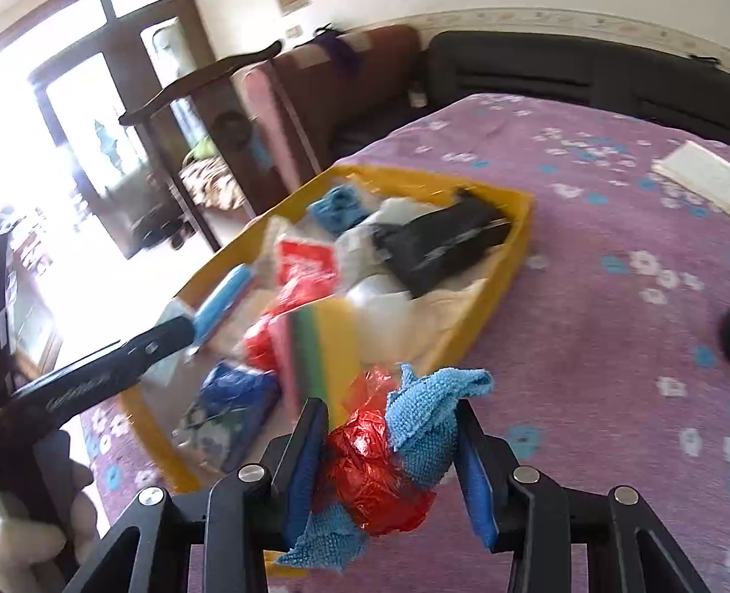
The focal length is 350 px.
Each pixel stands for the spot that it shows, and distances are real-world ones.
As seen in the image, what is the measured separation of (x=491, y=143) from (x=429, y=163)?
0.10m

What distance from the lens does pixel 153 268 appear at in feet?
7.30

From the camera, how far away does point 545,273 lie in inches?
9.73

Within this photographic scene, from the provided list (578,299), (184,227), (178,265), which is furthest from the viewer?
(184,227)

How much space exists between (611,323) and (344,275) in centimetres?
19.5

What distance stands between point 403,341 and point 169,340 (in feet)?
0.47

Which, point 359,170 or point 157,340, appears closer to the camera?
point 157,340

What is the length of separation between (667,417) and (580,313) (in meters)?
0.10

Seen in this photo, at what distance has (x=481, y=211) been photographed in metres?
0.26

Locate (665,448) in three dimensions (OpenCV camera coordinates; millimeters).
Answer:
(174, 86, 129)

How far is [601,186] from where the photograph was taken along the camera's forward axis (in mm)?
311

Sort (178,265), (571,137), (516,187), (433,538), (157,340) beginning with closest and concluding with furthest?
(433,538), (157,340), (516,187), (571,137), (178,265)

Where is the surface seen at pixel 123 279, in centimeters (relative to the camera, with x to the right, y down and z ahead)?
(-193.2, -16.6, 228.8)

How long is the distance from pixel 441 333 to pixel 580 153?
35.7cm

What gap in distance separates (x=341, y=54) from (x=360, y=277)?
1.40 meters

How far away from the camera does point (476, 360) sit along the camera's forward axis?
212 millimetres

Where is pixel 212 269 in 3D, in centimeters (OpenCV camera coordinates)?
(-14.4, -2.7, 30.6)

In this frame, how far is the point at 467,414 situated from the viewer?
100 millimetres

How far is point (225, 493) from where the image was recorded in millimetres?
65

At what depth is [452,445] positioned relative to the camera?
9.9 centimetres

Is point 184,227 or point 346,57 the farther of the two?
point 184,227

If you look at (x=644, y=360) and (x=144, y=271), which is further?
(x=144, y=271)

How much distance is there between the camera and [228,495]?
6.4 centimetres
